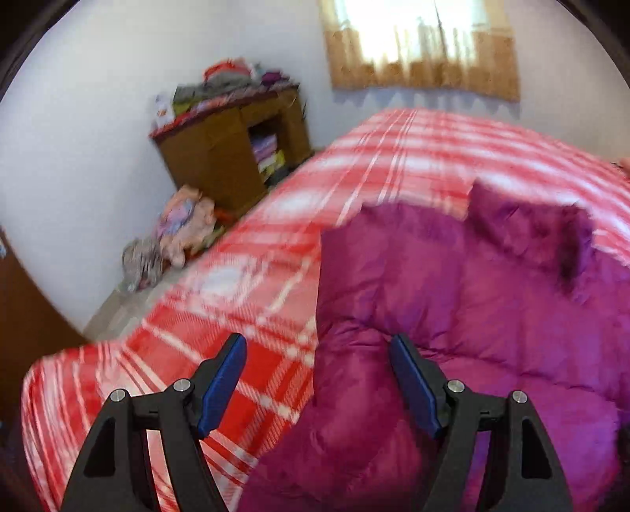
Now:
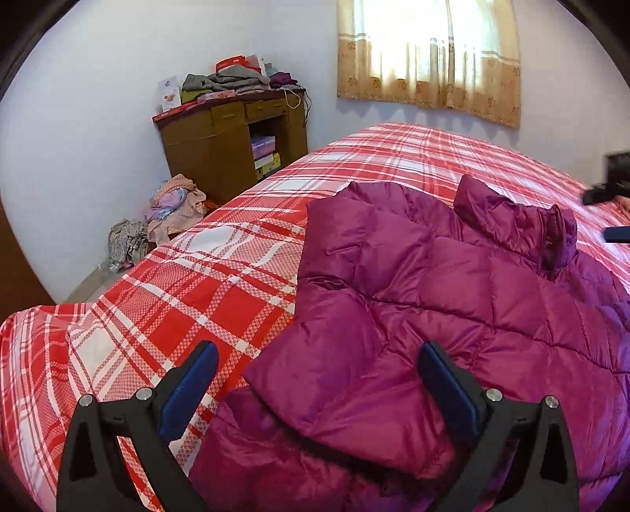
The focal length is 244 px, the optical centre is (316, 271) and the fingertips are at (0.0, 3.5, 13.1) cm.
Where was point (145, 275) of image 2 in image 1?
[163, 322]
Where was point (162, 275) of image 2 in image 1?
[179, 325]
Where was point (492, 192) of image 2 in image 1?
[506, 198]
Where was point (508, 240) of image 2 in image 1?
[526, 252]
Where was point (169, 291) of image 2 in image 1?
[188, 342]
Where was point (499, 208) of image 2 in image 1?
[514, 217]
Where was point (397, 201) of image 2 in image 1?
[412, 223]
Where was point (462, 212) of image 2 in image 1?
[477, 225]
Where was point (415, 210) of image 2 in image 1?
[431, 232]
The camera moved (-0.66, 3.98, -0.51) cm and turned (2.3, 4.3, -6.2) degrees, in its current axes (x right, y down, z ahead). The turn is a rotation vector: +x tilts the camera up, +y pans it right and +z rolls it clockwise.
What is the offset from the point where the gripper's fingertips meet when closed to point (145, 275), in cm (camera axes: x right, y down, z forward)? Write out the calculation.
In image 1: (163, 322)
Lens distortion: too large to triangulate
Depth by eye ≈ 20.4 cm
Right of the camera ≈ -17.5 cm
Down from the camera ≈ 0.4 cm
From the fingertips = (right, down, depth) − fingertips = (-17.5, 0.4, 20.4) − (0.0, 3.5, 13.1) = (-17.5, -3.1, 7.3) cm
Between the fingers? no
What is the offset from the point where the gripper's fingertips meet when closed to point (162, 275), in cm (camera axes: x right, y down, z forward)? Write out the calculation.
In image 1: (179, 325)
Lens distortion: too large to triangulate
Depth by eye ≈ 19.5 cm
Right of the camera ≈ -14.5 cm
Down from the camera ≈ 0.4 cm
From the fingertips = (right, down, depth) − fingertips = (-14.5, 0.4, 19.5) − (0.0, 3.5, 13.1) = (-14.5, -3.1, 6.4) cm
Between the fingers? no
